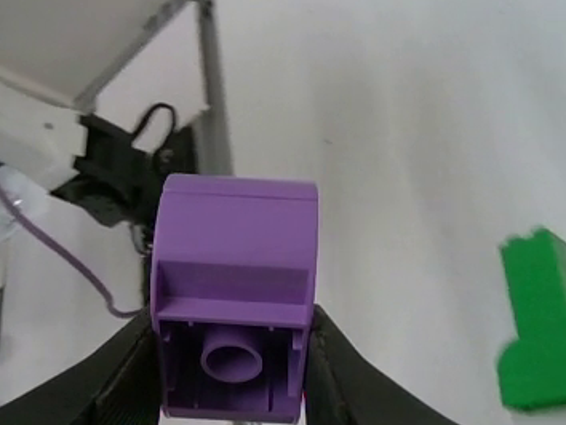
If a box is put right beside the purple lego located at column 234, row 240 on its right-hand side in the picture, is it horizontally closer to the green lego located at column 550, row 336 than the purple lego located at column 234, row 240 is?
yes
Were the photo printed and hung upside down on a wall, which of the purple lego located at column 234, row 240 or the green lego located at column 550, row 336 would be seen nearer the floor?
the purple lego
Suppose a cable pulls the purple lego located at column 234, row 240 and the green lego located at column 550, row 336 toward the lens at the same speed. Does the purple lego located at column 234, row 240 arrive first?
yes
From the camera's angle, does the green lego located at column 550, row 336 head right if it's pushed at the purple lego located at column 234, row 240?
no
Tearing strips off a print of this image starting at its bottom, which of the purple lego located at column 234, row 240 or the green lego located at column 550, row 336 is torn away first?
the green lego
